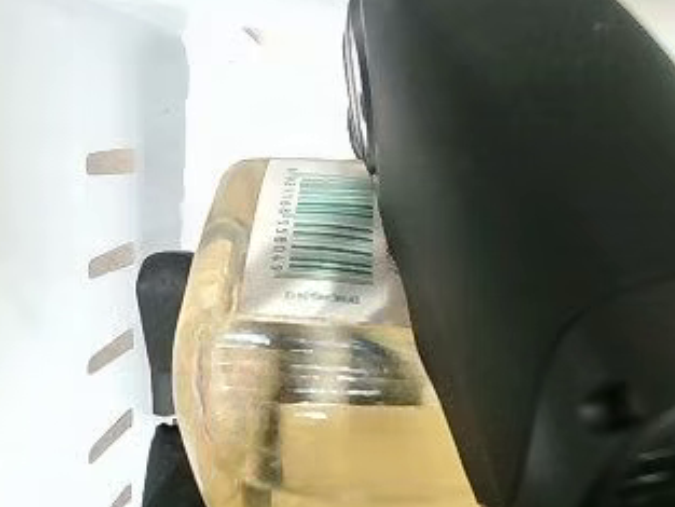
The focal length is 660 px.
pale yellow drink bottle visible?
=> Yes
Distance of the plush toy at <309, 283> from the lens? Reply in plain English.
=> I can't spot any plush toy.
